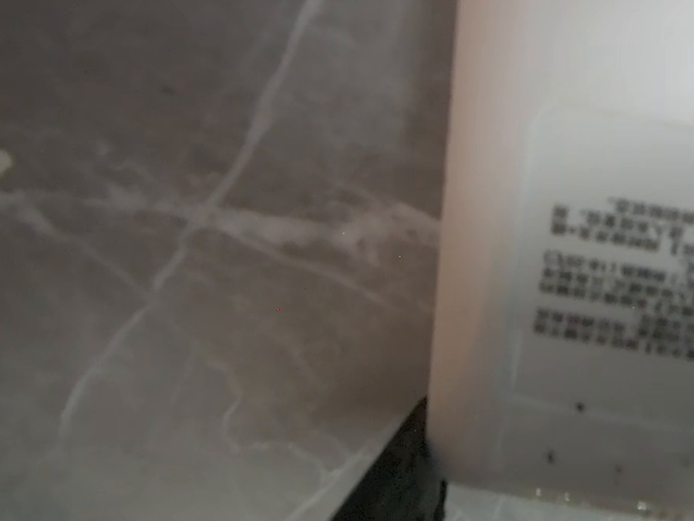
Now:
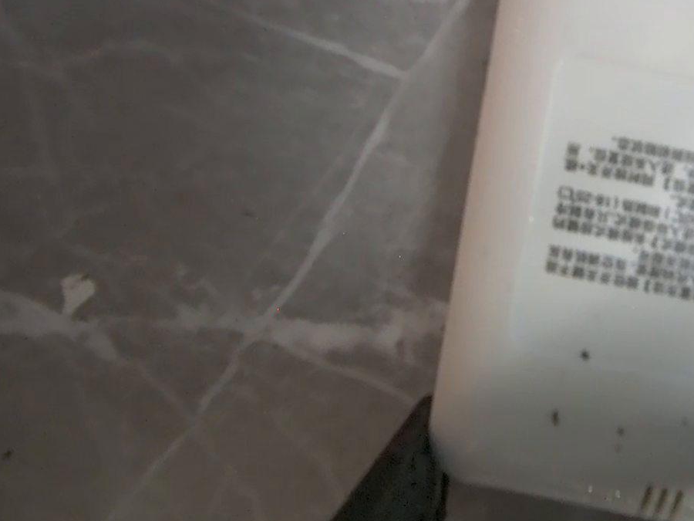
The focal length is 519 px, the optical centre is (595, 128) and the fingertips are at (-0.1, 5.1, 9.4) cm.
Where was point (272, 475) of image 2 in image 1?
[239, 352]
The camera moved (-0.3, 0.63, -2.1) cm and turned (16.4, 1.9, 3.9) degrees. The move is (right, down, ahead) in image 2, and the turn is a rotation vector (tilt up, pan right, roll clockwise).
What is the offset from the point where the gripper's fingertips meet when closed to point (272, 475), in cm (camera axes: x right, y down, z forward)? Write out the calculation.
Match in image 1: (239, 352)
Lens distortion: small
Without the rotation = (239, 352) rotated by (-16.4, -1.9, -3.9) degrees = (161, 602)
Disparity in y = 602 − 475 = 127 px
Pixels from centre = 602 − 128 = 474 px
Depth = (focal length × move down − pixels from centre × move ahead) / disparity = (519 × 0.63 − 474 × (-2.1)) / 127 = (326.97 − (-995.4)) / 127 = 1322.37 / 127 = 10.4 cm
Right of the camera ≈ -6.5 cm
Down from the camera ≈ 6.5 cm
Offset = (right, down, depth) − fingertips = (-6.5, 6.5, 10.4) − (-0.1, 5.1, 9.4) = (-6.4, 1.4, 1.0) cm
Between the fingers? no
